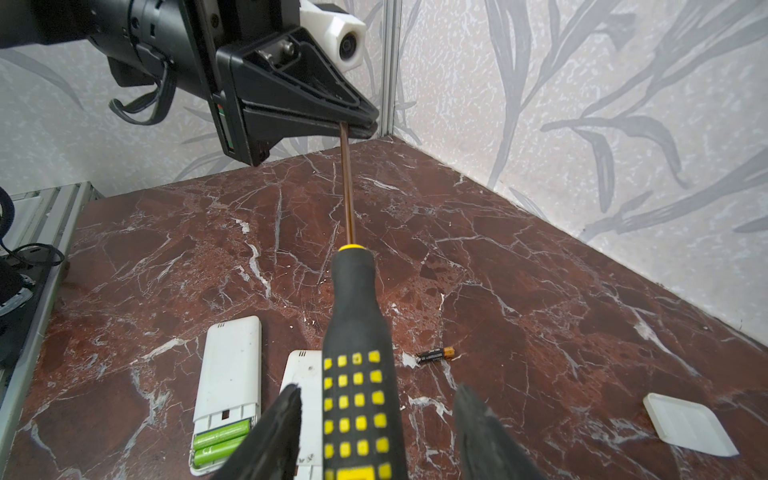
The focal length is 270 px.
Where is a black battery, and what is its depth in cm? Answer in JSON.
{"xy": [433, 355], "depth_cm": 29.0}
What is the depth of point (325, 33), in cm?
21.4
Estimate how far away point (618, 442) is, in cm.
24.6
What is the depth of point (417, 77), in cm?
70.5
